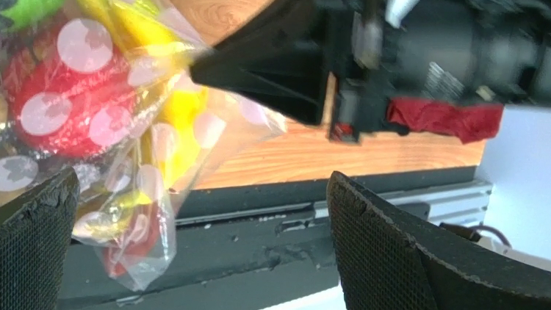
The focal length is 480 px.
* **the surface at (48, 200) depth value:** 4 inches
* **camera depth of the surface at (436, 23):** 8 inches
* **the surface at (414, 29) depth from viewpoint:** 8 inches
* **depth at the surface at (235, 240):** 21 inches
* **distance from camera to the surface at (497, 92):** 9 inches
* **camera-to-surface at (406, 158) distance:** 28 inches
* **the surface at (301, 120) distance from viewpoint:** 10 inches
